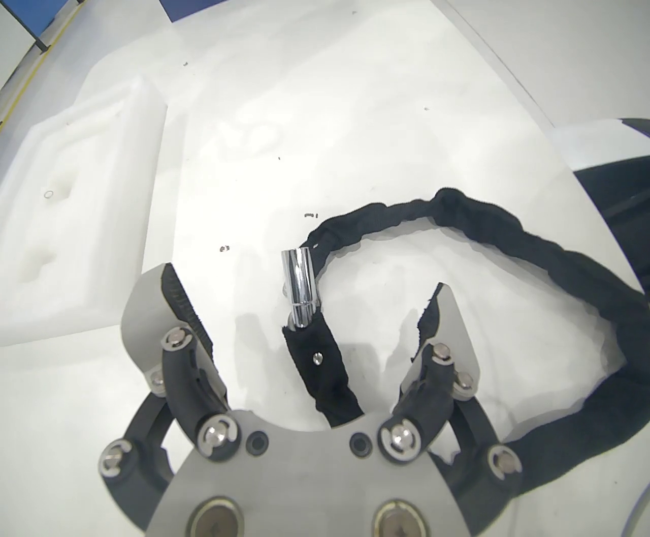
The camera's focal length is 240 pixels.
Q: How wide is the chrome cylinder, so I know how far to open the claw?
A) 0.8 inches
B) 1.6 inches
A: A
Q: The length of the chrome cylinder is what?
A) 11.8 inches
B) 6.3 inches
C) 3.4 inches
D) 1.8 inches
A: D
